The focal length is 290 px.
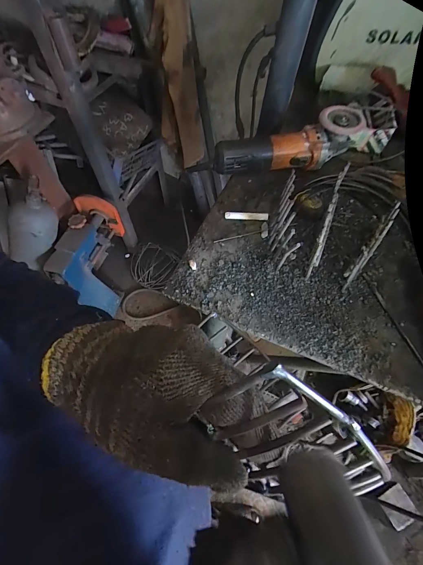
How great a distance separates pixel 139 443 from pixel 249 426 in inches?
2.41

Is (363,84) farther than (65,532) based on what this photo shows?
Yes

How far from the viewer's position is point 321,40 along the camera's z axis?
0.638m

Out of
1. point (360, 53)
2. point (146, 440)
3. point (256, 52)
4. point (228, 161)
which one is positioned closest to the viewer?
point (146, 440)

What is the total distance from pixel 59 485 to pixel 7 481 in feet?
0.126

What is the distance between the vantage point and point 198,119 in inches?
42.11

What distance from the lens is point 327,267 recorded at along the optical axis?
1.581ft

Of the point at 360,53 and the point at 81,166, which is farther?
the point at 81,166

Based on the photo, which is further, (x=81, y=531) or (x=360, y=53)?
(x=360, y=53)

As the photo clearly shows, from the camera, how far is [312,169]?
58.6cm

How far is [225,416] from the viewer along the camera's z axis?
158 mm

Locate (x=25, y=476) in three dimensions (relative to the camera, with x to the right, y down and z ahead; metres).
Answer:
(-0.117, 0.122, 0.182)

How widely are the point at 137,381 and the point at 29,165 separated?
3.340 feet

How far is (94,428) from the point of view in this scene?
170 millimetres

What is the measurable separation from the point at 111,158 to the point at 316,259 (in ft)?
3.203

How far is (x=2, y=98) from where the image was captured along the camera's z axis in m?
0.739

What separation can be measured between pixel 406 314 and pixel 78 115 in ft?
3.500

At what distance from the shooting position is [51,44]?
2.363 feet

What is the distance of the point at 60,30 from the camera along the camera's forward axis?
0.743 m

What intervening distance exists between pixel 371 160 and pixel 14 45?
43.68 inches

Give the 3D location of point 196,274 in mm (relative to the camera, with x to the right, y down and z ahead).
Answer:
(-25, -13, 463)

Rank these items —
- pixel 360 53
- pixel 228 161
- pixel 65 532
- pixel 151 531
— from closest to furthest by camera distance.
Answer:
pixel 65 532, pixel 151 531, pixel 228 161, pixel 360 53

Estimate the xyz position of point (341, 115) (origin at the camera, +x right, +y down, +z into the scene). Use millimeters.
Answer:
(243, -310, 537)
